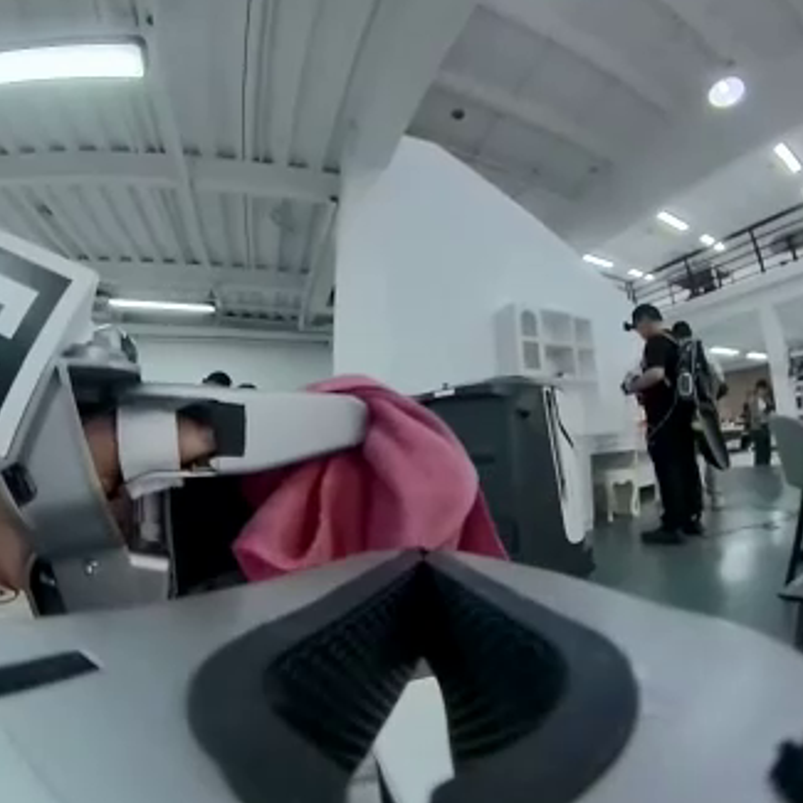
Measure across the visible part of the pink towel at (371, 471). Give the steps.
True span ≈ 10.4 cm
Edge pixels: (246, 483), (470, 462)
Span in the image = √((470 - 246)² + (483 - 462)²) = 225 px
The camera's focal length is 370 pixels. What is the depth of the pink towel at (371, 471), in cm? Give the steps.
Distance = focal length · true span / span in the image = 370 · 10.4 / 225 = 17.1 cm
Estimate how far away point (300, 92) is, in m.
1.661
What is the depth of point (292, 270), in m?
3.695
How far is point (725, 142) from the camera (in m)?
4.461
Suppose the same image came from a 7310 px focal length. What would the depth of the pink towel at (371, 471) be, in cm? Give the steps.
Distance = focal length · true span / span in the image = 7310 · 10.4 / 225 = 337.9 cm
